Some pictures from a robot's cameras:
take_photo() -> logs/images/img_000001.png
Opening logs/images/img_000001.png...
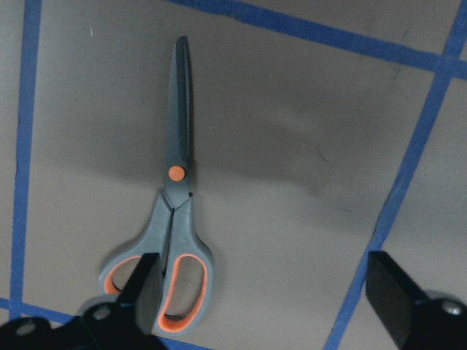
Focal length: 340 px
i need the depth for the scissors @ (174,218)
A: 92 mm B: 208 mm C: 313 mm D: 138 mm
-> B
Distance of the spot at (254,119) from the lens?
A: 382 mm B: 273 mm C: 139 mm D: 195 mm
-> D
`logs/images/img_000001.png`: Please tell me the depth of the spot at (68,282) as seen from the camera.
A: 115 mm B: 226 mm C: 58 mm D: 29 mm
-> B
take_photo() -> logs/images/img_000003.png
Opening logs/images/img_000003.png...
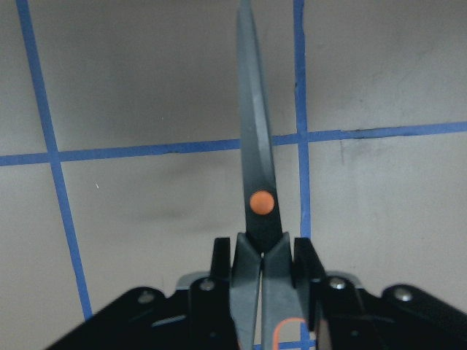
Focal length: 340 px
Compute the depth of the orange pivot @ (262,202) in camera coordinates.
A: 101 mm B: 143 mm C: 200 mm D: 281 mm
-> B
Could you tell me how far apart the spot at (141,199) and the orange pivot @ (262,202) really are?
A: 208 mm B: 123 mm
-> A
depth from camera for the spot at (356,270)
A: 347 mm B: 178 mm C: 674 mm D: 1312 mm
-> A
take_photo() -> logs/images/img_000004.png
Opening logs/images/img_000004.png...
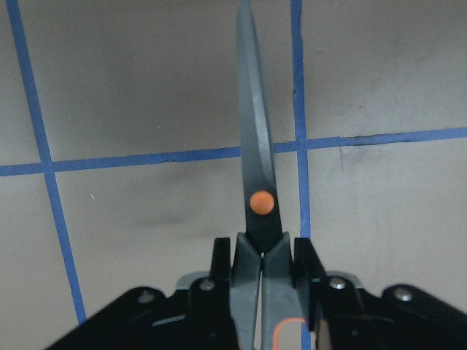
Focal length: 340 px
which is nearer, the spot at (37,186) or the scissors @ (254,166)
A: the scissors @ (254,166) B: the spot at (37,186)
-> A
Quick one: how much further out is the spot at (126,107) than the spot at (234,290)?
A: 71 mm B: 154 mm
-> B
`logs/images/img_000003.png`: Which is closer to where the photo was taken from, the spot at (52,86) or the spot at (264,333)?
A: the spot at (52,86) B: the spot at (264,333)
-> B
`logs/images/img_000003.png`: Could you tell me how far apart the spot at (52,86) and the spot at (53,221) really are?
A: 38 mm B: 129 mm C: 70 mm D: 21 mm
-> B
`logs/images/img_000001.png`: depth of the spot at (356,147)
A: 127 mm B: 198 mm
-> B
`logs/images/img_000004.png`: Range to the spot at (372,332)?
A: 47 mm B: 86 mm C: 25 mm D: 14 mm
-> B
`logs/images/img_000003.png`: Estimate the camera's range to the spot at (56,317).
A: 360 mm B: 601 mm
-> A
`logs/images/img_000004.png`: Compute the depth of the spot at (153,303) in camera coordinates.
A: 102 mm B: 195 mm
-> A
